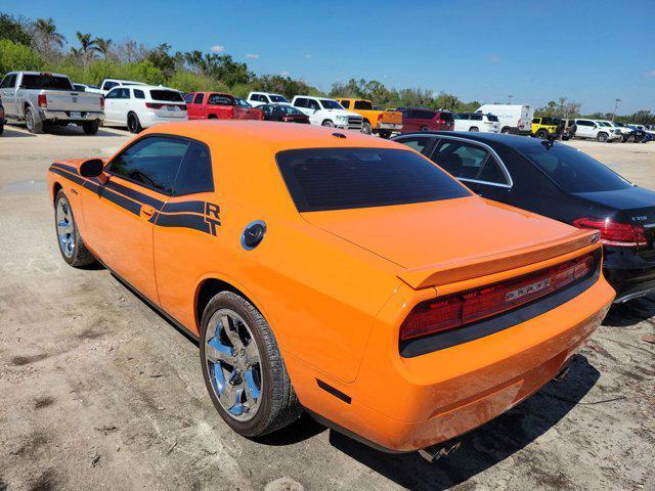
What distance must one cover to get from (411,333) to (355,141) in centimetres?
174

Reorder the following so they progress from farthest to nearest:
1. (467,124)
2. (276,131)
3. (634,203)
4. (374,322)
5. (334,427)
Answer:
(467,124), (634,203), (276,131), (334,427), (374,322)

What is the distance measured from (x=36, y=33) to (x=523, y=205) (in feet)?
190

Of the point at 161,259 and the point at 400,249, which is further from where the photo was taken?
the point at 161,259

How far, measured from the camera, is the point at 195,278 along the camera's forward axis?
2.62m

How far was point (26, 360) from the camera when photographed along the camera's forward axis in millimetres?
3018

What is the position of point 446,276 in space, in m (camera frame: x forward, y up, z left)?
(1.77, -0.12, -0.44)

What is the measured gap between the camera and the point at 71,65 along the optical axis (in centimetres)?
4047

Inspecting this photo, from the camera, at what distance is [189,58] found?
55688 mm

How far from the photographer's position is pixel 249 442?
2.44m

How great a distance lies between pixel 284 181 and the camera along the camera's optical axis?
96.3 inches

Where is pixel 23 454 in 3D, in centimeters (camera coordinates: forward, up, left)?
(225, -99, 144)

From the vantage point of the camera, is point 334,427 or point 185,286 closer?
point 334,427

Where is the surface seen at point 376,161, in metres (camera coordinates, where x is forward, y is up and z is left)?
(3.08, 0.55, -0.32)

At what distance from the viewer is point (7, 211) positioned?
645 cm

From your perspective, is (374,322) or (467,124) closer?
(374,322)

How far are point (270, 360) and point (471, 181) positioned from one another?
343 cm

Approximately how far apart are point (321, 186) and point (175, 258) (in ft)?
3.15

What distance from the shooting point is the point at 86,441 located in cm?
236

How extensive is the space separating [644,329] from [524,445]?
2340mm

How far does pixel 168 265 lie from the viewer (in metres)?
2.85

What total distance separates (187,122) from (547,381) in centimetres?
280

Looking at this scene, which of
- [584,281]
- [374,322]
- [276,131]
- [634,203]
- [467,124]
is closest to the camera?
[374,322]
